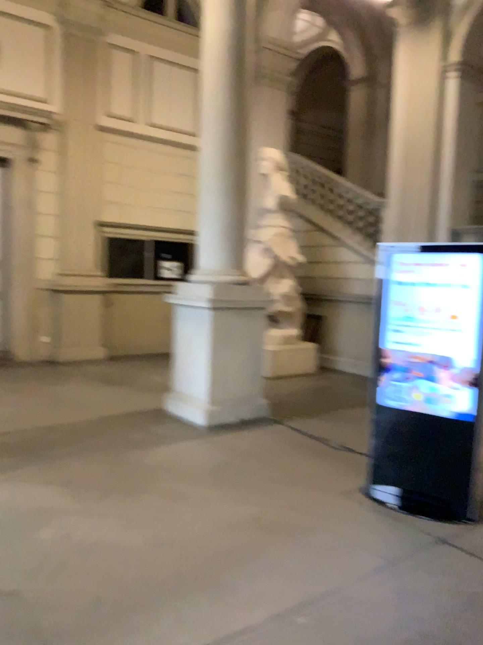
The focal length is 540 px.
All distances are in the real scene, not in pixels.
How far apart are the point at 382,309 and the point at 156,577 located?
7.60 ft

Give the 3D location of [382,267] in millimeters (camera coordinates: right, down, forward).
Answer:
(1008, -385, 3885)

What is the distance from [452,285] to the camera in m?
3.62

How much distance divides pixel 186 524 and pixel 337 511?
1010mm

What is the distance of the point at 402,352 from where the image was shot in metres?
3.82

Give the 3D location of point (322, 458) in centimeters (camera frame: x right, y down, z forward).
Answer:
(68, 117, 459)

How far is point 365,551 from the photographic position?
3080 millimetres

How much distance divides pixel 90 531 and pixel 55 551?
268 millimetres

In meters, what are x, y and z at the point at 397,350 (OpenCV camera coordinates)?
(1.11, 0.21, 3.85)

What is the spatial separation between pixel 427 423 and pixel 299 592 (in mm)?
1560

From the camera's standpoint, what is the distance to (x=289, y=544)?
3131mm

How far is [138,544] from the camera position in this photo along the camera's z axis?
3062 mm

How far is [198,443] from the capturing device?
491 cm

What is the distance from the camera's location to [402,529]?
338cm

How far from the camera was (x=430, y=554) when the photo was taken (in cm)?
309

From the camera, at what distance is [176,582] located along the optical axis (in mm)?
2711
